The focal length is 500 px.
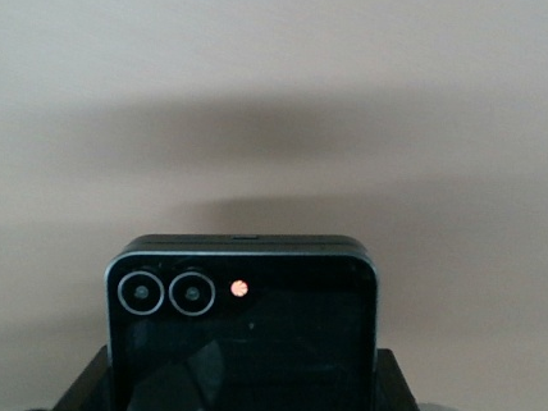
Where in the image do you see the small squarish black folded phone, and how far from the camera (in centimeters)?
[242,359], 13.6 centimeters

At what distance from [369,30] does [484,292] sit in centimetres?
14.4

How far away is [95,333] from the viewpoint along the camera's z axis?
0.23m

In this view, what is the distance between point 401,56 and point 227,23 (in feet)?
0.25

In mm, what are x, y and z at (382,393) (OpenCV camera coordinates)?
(28, 49, 131)

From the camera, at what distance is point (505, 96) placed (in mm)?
225

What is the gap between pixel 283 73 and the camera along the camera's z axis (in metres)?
0.21

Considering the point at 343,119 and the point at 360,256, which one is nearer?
the point at 360,256

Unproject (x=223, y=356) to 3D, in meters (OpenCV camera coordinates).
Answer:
(-0.014, 0.041, 0.136)

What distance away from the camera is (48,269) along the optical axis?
0.22 meters

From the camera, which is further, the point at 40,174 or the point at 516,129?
the point at 516,129

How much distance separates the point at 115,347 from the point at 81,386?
12 millimetres

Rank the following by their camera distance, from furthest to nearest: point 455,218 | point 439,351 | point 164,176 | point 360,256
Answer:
point 439,351, point 455,218, point 164,176, point 360,256

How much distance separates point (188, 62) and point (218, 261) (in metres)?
0.10

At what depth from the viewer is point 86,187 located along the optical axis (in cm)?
21.3

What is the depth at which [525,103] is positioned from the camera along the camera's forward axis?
227 millimetres

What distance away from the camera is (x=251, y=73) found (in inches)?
8.17

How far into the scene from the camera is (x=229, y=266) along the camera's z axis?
0.13 metres
